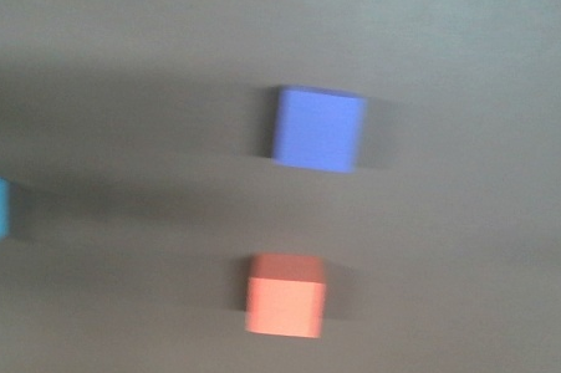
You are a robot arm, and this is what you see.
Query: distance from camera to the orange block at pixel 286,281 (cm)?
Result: 44.1
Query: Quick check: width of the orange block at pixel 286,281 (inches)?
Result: 2.8
